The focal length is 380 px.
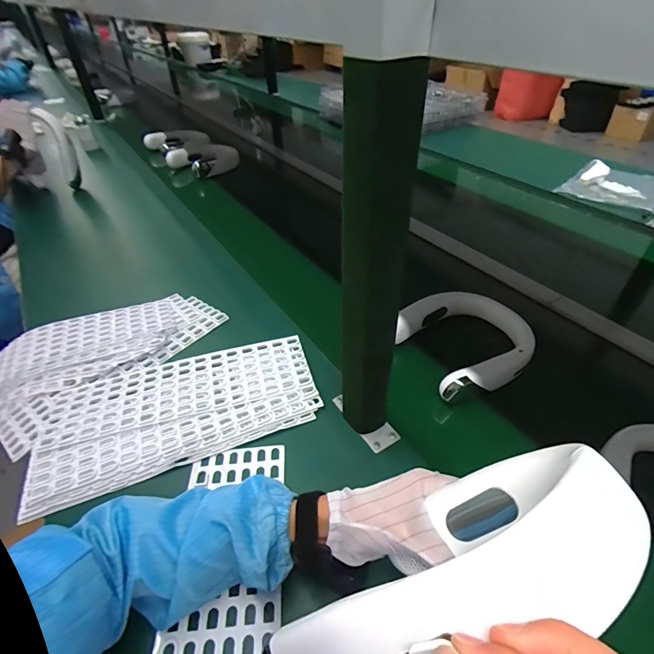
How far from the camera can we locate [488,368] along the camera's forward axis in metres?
0.52

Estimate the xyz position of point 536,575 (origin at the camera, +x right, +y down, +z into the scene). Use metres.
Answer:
(0.080, 0.095, 0.144)

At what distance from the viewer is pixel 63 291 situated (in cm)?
139.9

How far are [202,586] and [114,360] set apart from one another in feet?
1.25

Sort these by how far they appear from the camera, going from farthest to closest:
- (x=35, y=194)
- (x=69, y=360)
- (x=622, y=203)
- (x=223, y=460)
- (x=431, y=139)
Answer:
(x=431, y=139) → (x=35, y=194) → (x=622, y=203) → (x=69, y=360) → (x=223, y=460)

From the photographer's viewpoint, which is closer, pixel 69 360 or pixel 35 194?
pixel 69 360

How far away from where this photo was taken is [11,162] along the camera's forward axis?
1030 millimetres

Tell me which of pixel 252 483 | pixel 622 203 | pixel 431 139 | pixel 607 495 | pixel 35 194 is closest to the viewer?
pixel 607 495

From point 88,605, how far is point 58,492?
0.697 ft

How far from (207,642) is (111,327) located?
479 mm

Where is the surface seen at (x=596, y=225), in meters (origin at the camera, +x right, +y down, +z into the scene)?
(0.679, -0.256, 0.951)

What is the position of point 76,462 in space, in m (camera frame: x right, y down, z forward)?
(-0.298, 0.161, 0.465)

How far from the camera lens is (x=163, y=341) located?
0.62 metres

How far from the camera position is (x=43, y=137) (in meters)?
1.53

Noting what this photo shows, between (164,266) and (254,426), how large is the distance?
44.46 inches

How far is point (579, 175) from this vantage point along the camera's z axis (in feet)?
3.55

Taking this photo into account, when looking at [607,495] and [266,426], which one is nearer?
[607,495]

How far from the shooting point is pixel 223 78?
2.30 metres

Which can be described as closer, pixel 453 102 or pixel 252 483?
pixel 252 483

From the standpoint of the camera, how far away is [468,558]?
0.496 feet

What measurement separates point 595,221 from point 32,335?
1.23 m

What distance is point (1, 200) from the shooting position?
1166mm

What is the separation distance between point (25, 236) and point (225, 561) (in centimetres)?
140.0
